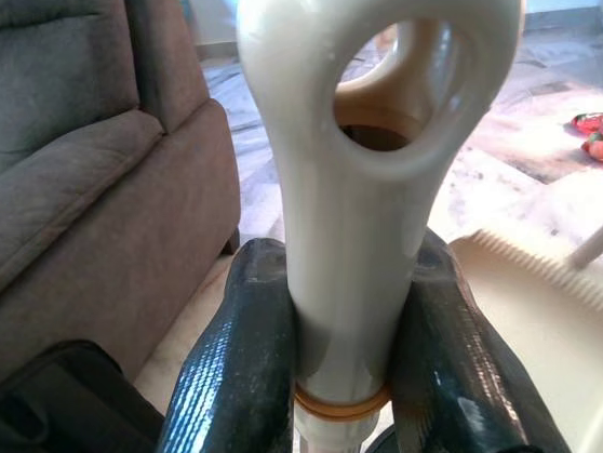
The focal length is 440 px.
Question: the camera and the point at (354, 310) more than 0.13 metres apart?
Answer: Nope.

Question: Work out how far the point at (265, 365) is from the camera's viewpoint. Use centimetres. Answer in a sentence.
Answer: The depth of the point at (265, 365) is 6.0 centimetres.

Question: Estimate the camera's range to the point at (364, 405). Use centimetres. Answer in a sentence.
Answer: From the lens, the point at (364, 405) is about 8.8 centimetres away.

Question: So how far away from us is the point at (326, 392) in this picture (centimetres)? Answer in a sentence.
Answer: The camera sees the point at (326, 392) at a depth of 8.6 centimetres.

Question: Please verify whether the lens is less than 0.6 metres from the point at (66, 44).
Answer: Nope.

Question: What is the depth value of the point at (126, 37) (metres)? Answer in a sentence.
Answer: The point at (126, 37) lies at roughly 0.859 metres from the camera.

